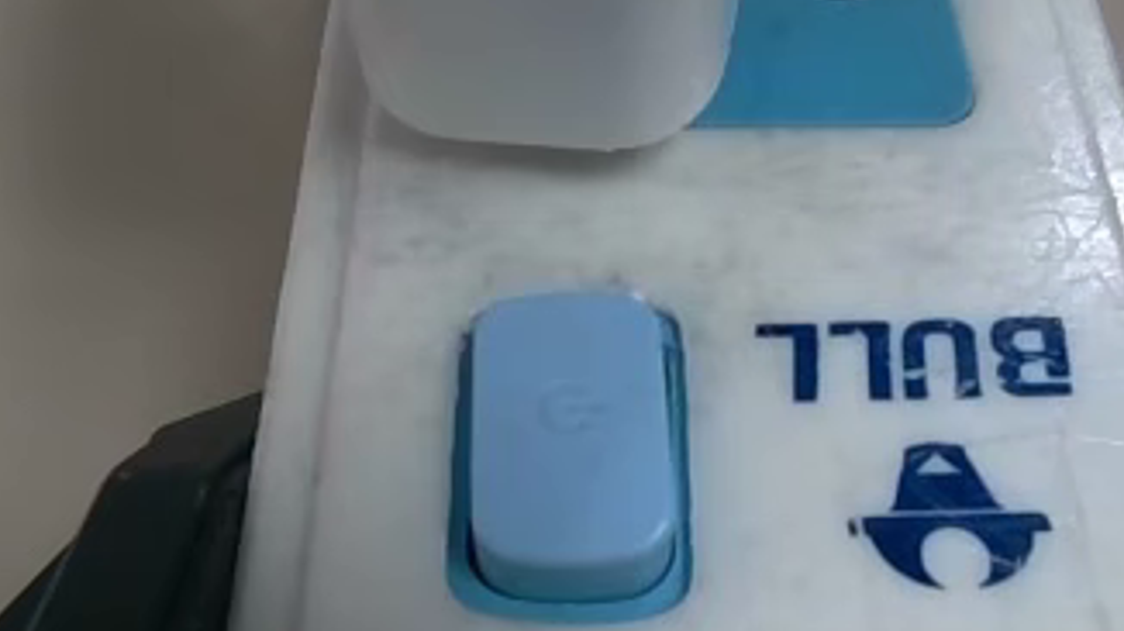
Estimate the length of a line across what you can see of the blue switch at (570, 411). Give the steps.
Real size ≈ 1.9 cm
Edge pixels: (570, 291), (570, 618)
Size in the image = 618 - 291 = 327 px
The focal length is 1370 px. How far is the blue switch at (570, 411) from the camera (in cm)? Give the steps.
Distance = focal length · real size / size in the image = 1370 · 1.9 / 327 = 8.0 cm
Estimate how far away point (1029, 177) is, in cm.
8.9
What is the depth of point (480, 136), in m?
0.09
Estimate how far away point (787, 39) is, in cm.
9.5
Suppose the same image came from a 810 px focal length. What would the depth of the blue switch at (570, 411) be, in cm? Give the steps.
Distance = focal length · real size / size in the image = 810 · 1.9 / 327 = 4.7 cm
